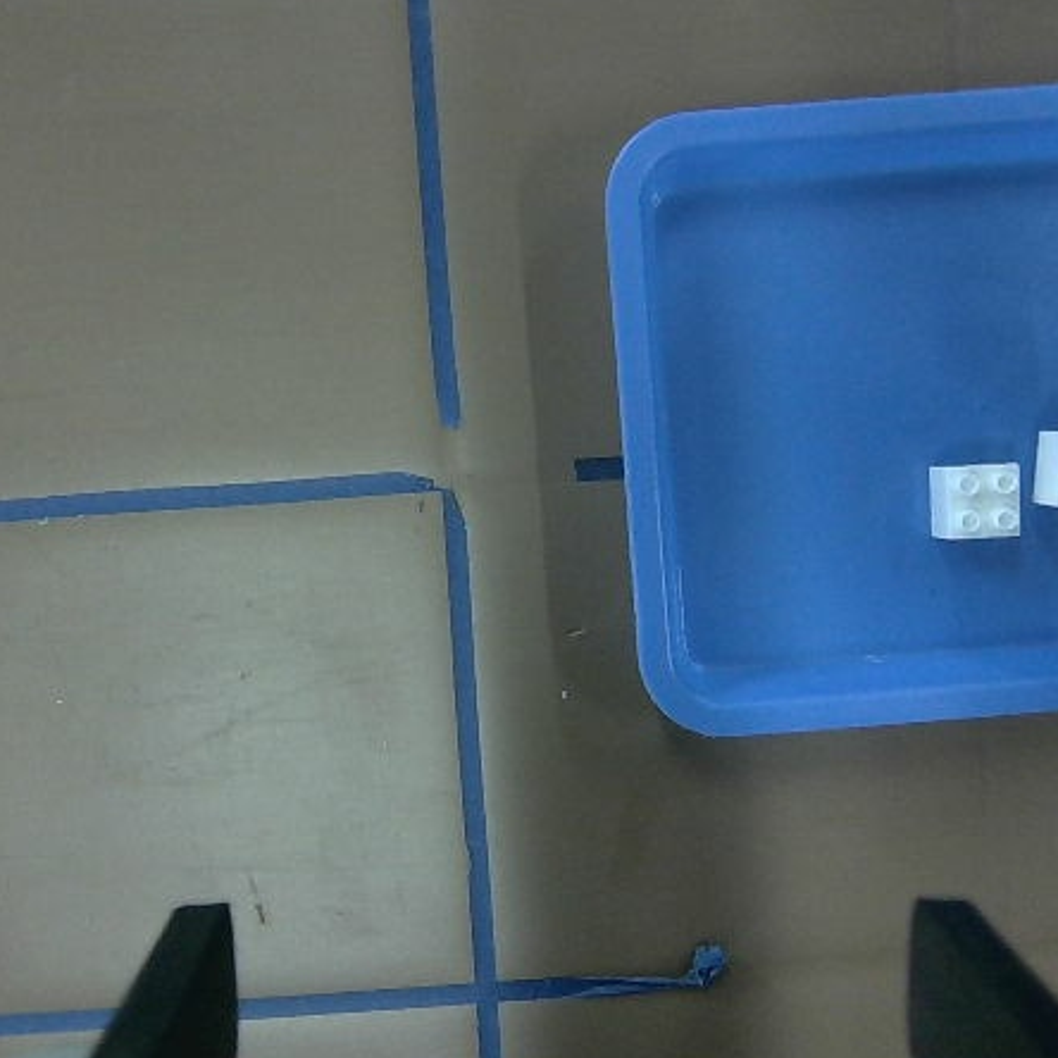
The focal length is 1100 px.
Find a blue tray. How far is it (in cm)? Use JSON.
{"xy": [870, 291], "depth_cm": 49.6}
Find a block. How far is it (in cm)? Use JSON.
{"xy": [975, 499], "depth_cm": 48.1}
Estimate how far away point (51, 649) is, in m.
0.507
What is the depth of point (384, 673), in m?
0.507
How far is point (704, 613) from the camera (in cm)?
50.3
